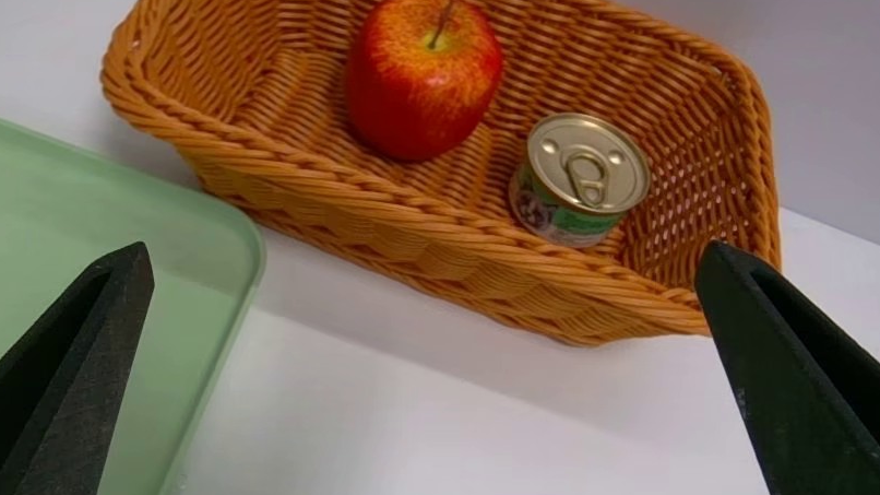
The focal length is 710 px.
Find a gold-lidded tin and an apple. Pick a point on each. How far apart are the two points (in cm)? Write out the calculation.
Gold-lidded tin: at (580, 183), depth ≈ 35.9 cm
Apple: at (425, 51), depth ≈ 33.8 cm
Offset in the image plane ≈ 10.0 cm
Depth offset = 35.9 − 33.8 = 2.1 cm
Distance = √(offset in the image plane² + depth offset²) = √(10.0² + 2.1²) = 10.2 cm
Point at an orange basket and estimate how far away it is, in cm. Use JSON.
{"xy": [230, 40], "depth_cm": 36.8}
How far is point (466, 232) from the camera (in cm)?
27.3
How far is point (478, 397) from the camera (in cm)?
33.7
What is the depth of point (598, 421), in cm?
34.5
